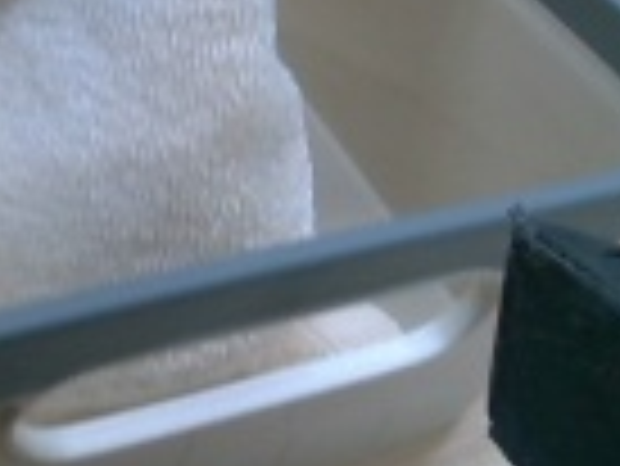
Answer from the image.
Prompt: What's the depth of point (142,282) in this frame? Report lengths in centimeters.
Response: ~13.2 cm

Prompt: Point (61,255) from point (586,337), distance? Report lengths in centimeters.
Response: ~9.5 cm

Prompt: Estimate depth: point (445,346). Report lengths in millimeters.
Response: ~187 mm

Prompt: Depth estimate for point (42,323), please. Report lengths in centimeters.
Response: ~12.3 cm

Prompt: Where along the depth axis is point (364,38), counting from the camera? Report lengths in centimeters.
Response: ~27.8 cm

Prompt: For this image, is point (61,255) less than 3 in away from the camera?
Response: No

